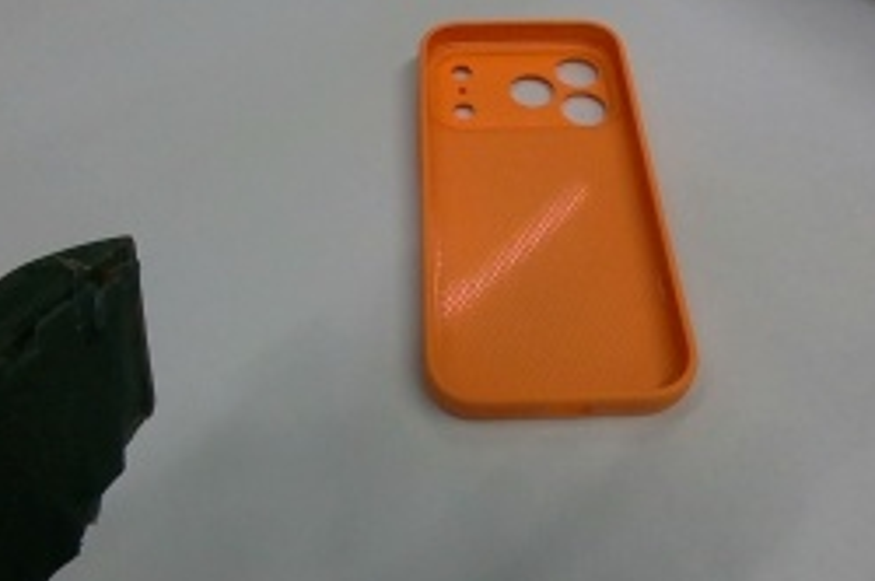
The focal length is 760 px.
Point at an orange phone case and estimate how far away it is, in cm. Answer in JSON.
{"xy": [558, 313], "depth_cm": 22.5}
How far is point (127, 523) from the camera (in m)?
0.190
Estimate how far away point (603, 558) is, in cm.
18.6
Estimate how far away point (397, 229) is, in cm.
24.5
